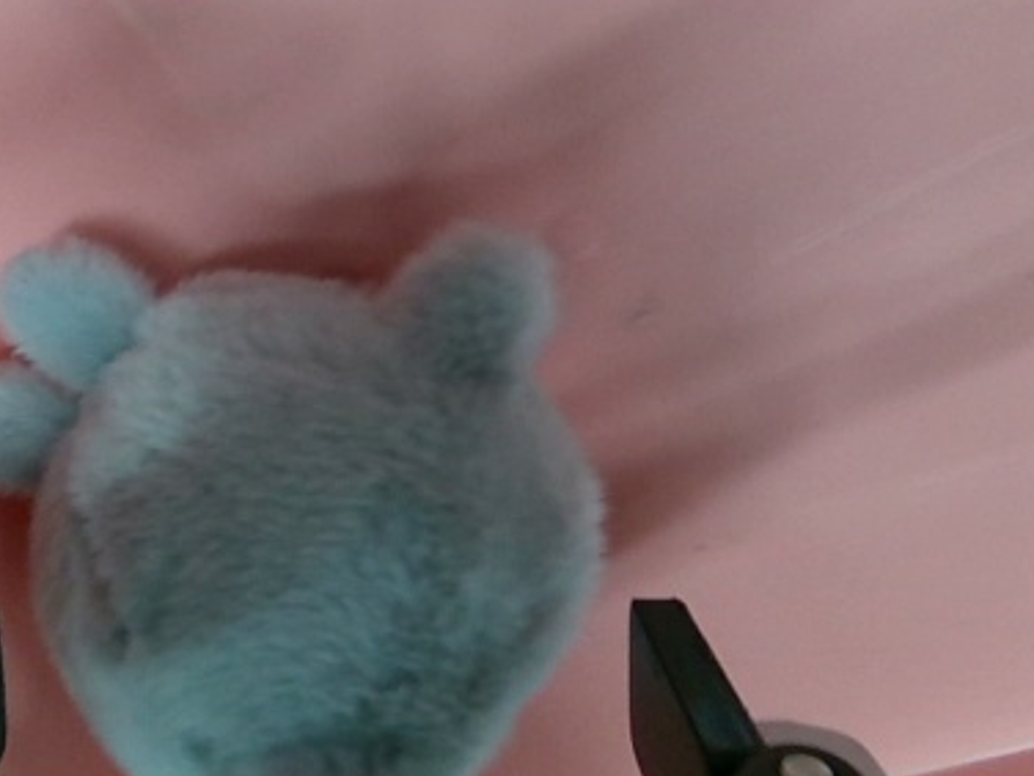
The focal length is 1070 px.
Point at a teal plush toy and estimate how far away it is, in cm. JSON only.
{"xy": [314, 537], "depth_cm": 14.3}
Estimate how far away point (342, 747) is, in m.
0.137
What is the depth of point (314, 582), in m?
0.141
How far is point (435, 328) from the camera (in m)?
0.155
